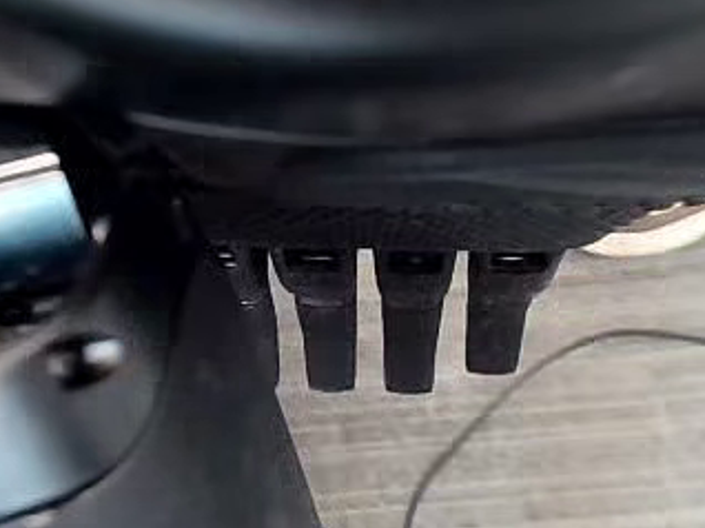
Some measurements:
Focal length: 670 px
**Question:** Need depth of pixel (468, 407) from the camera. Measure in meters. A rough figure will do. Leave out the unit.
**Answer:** 0.63

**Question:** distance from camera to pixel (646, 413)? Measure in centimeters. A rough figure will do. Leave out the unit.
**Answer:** 61

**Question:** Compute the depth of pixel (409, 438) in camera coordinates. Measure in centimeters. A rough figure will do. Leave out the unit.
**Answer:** 63

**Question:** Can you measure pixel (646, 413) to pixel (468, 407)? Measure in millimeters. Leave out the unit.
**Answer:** 166

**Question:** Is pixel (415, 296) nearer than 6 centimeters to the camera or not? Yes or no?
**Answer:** No

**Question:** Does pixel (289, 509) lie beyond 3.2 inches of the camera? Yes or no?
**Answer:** No

